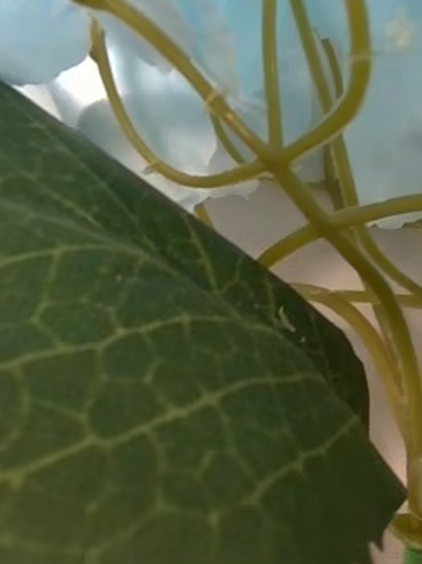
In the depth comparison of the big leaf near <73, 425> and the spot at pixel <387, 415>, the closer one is the big leaf near <73, 425>.
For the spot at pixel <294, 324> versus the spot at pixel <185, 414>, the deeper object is the spot at pixel <294, 324>.
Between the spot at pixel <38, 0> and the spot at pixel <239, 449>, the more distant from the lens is the spot at pixel <38, 0>.
